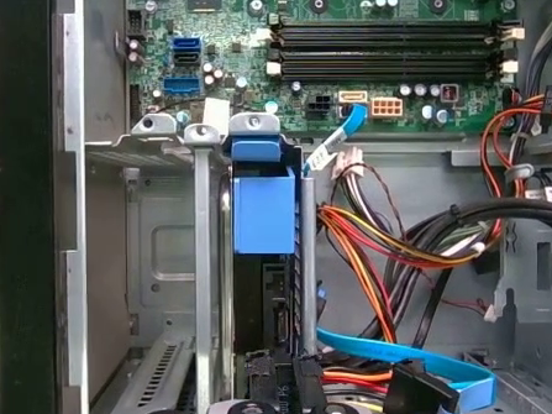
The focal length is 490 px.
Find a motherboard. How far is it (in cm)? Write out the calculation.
Pixel: (295, 9)
Edge pixels: (129, 16), (518, 16)
Size in pixels = 518 - 129 = 389 px
Physical size: about 24.4 cm
Depth = focal length * physical size / size in pixels = 490 * 24.4 / 389 = 30.7 cm
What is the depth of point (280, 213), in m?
0.168
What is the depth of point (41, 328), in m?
0.153
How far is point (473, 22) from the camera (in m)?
0.299
